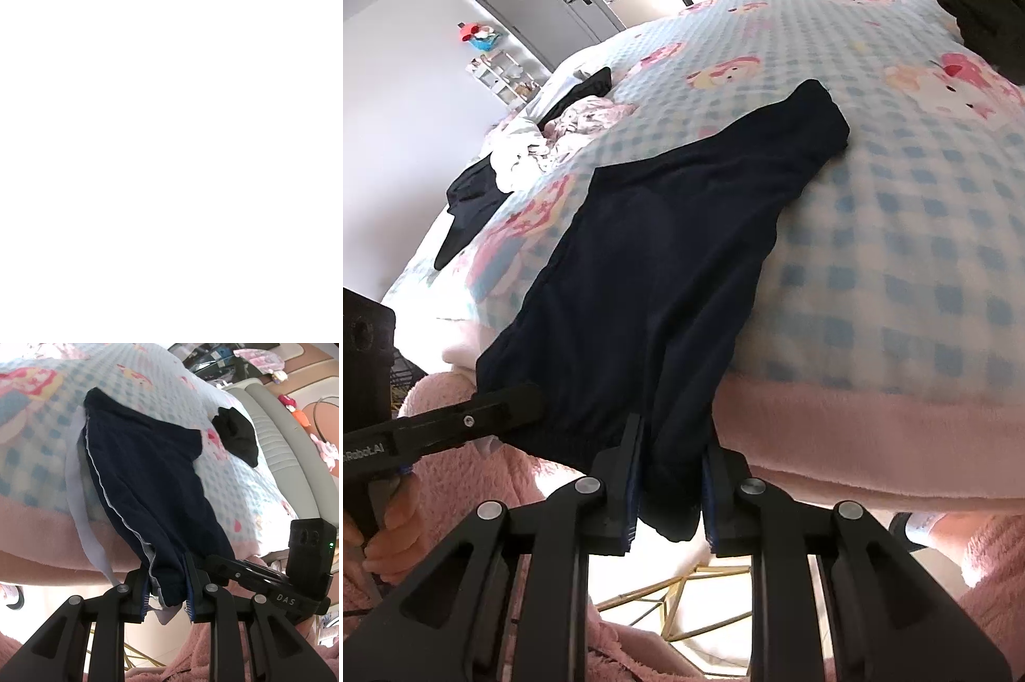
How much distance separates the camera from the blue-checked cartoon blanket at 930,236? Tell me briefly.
Roughly 0.126 m.

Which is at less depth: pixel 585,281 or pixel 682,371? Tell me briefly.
Going with pixel 682,371.

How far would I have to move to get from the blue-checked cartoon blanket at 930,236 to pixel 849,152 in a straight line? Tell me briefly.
Approximately 0.091 m.

